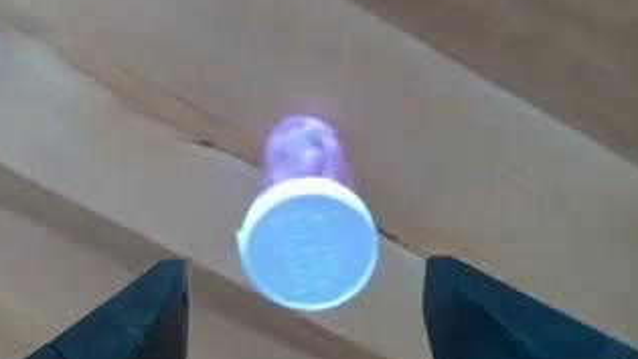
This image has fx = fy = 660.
Is pixel [422, 7] nearer to the camera than the pink bottle @ [304, 224], or the other way round?
the pink bottle @ [304, 224]
From this vantage point, how far off is pixel [622, 333]? Round it.
approximately 21 cm
I want to know how far pixel [531, 187] is from the camera. Round it.
approximately 19 cm
How far back from the lens is pixel [138, 78]? Round it.
approximately 18 cm
Work out how far pixel [209, 19] is from the camera's viewpoint. Round it.
approximately 17 cm
